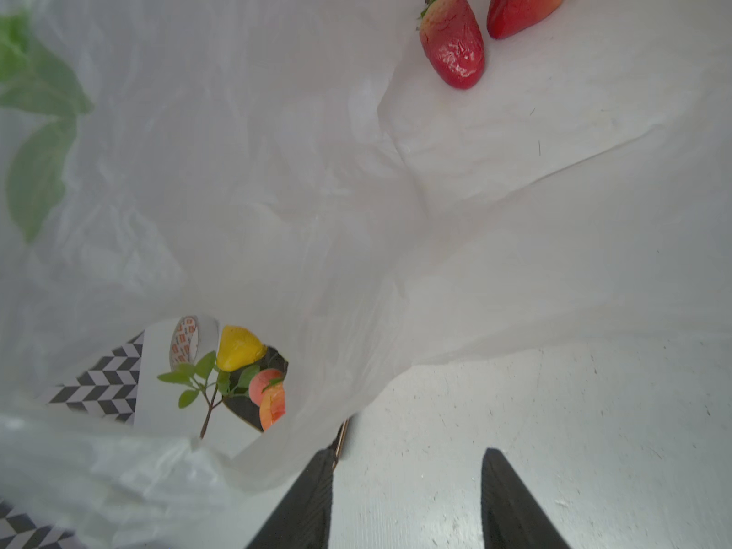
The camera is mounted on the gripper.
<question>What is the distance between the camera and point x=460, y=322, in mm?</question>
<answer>Approximately 248 millimeters.</answer>
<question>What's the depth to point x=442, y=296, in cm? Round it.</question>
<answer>Approximately 26 centimeters.</answer>
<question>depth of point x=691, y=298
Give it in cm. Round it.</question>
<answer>Approximately 17 centimeters.</answer>
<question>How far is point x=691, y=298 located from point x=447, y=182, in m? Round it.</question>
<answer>Approximately 0.18 meters.</answer>
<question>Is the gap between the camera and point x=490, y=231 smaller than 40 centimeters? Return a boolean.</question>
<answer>True</answer>
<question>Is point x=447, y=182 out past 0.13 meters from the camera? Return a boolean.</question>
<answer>True</answer>
